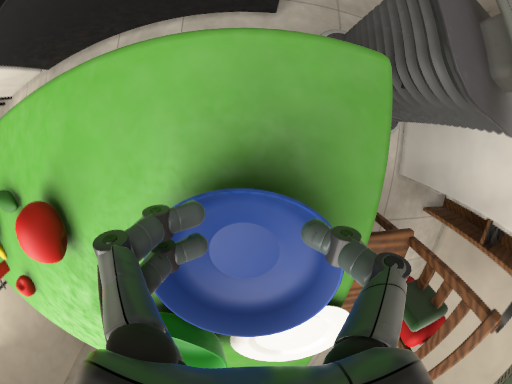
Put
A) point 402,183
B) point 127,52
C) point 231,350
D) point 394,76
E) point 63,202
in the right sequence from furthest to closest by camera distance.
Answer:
point 402,183
point 231,350
point 394,76
point 63,202
point 127,52

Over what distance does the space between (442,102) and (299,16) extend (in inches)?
37.99

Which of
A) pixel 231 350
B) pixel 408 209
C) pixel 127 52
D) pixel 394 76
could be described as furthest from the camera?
pixel 408 209

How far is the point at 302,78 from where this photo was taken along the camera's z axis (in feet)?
0.60

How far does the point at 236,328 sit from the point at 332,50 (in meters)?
0.38

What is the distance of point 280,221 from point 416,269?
2136 mm

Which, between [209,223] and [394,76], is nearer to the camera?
[209,223]

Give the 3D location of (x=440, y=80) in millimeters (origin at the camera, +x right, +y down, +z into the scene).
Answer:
(311, -188, 178)

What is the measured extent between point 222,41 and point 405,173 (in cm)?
127.9

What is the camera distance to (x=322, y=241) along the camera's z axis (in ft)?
0.34

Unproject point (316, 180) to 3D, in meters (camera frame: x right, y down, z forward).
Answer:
(0.072, -0.014, 0.221)

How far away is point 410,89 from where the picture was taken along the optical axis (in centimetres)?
27.2

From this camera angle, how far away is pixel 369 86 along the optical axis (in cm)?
18.3

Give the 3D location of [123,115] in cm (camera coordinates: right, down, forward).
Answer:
(-16.4, -9.5, 18.7)

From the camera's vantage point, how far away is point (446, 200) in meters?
1.11

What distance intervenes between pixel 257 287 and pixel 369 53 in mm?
355

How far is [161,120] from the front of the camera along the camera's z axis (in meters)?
0.19

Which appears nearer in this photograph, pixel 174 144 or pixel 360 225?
pixel 174 144

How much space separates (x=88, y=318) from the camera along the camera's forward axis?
1.138 feet

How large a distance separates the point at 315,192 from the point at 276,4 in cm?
103.5

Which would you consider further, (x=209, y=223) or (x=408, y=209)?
(x=408, y=209)

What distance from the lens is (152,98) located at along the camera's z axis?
184mm

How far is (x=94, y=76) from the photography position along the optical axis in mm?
164
